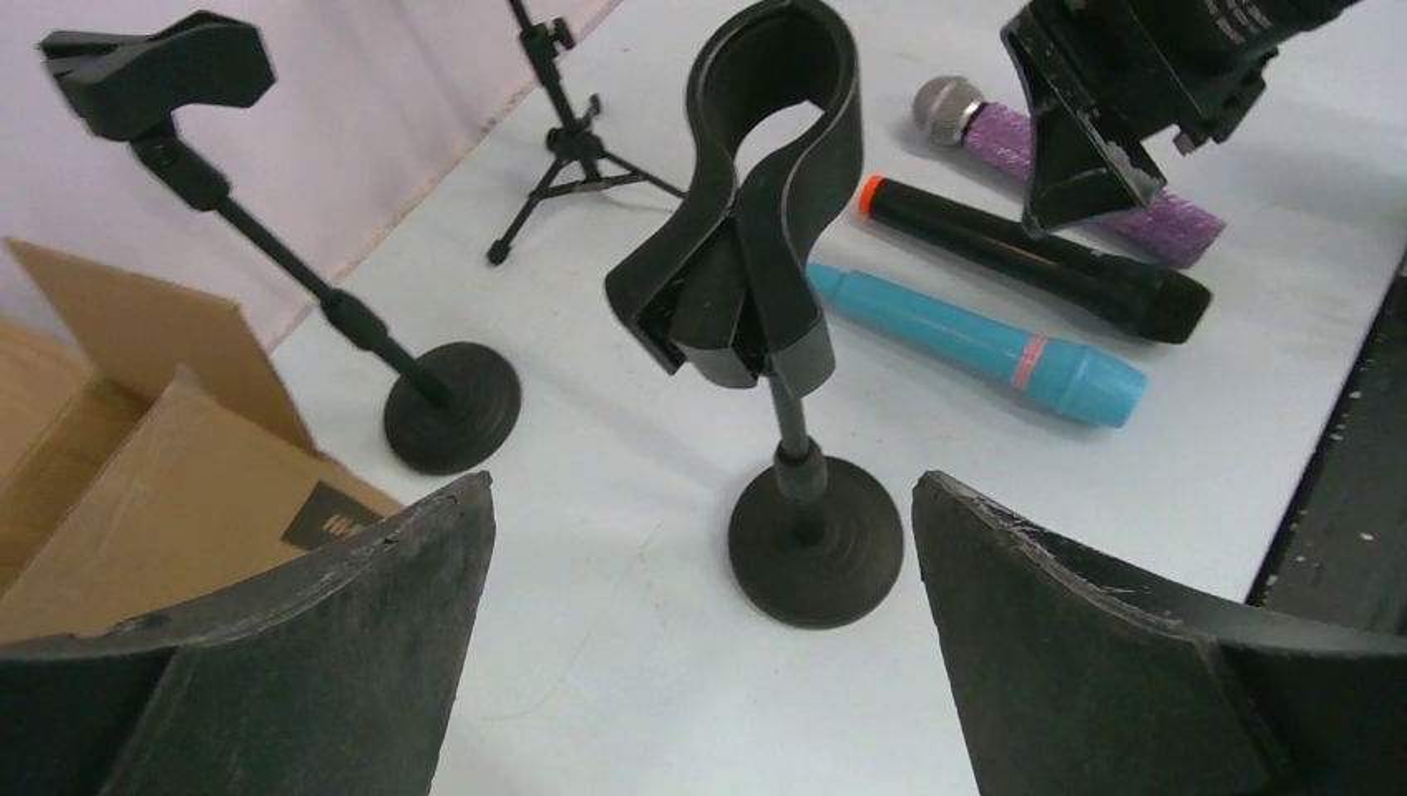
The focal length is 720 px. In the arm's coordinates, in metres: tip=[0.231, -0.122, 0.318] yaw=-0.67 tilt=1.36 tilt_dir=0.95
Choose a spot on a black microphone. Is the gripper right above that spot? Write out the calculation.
Black microphone: at (1150, 299)
Spot straight below the gripper: (817, 673)
Offset right in the image ≈ 0.223 m
Offset up in the image ≈ 0.208 m
Image right, in the arm's axes = (cos(yaw), sin(yaw)) = (cos(-0.67), sin(-0.67)) = (0.784, -0.621)
Image up, in the arm's axes = (-sin(yaw), cos(yaw)) = (0.621, 0.784)
Move = offset right × image right + offset up × image up = 0.223 × (0.784, -0.621) + 0.208 × (0.621, 0.784) = (0.304, 0.025) m
New position = tip + move = (0.231, -0.122) + (0.304, 0.025) = (0.535, -0.097) m
Distance to move = √(0.304² + 0.025²) = 0.305 m
Lined up (within 0.02 m)? 0.305 ≥ 0.02, so no
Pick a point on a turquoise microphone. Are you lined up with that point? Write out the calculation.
Turquoise microphone: at (1082, 382)
Spot straight below the gripper: (817, 673)
Offset right in the image ≈ 0.173 m
Offset up in the image ≈ 0.156 m
Image right, in the arm's axes = (cos(yaw), sin(yaw)) = (cos(-0.67), sin(-0.67)) = (0.784, -0.621)
Image up, in the arm's axes = (-sin(yaw), cos(yaw)) = (0.621, 0.784)
Move = offset right × image right + offset up × image up = 0.173 × (0.784, -0.621) + 0.156 × (0.621, 0.784) = (0.233, 0.015) m
New position = tip + move = (0.231, -0.122) + (0.233, 0.015) = (0.464, -0.107) m
Distance to move = √(0.233² + 0.015²) = 0.233 m
Lined up (within 0.02 m)? 0.233 ≥ 0.02, so no
